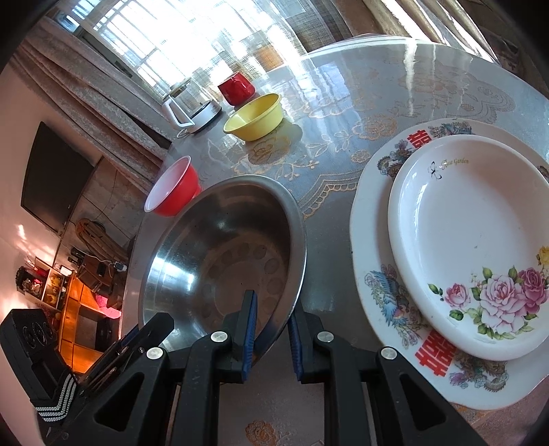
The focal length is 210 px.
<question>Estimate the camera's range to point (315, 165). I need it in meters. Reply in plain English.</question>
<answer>Looking through the camera, point (315, 165) is about 0.221 meters away.</answer>
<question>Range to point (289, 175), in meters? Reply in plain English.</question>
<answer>Point (289, 175) sits 0.236 meters from the camera.</answer>
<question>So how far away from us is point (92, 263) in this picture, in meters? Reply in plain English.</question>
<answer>The range from the camera to point (92, 263) is 1.545 meters.</answer>
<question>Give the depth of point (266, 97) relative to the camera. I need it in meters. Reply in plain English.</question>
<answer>The estimated depth of point (266, 97) from the camera is 0.326 meters.</answer>
